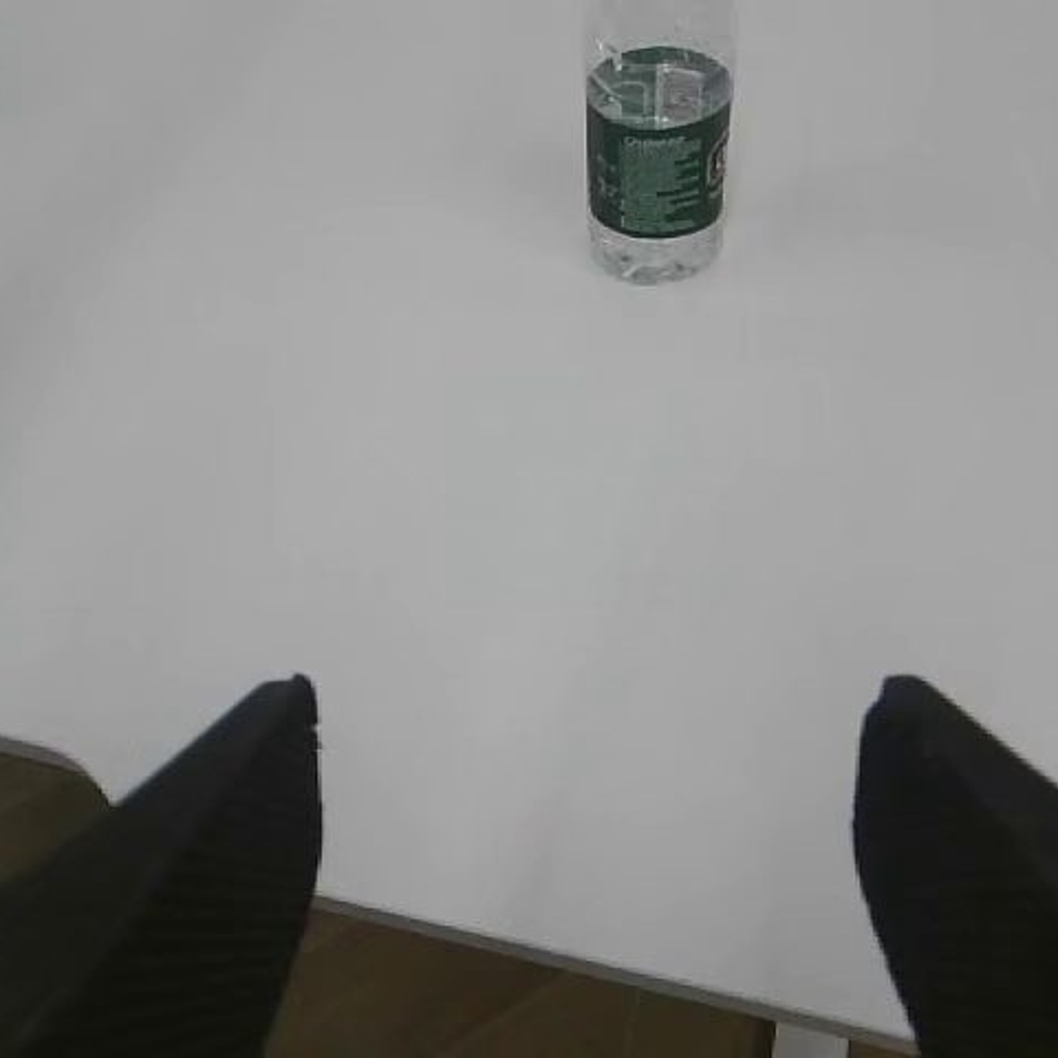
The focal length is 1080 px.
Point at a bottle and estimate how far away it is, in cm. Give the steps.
Pixel: (657, 153)
Endpoints: (585, 142), (728, 142)
Size in pixels = 728 − 585 = 143 px
Real size ≈ 5.9 cm
Distance from the camera = focal length × real size / size in pixels = 1080 × 5.9 / 143 = 44.6 cm
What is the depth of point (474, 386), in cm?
45.2
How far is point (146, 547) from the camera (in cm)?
40.7
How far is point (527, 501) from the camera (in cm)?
41.5
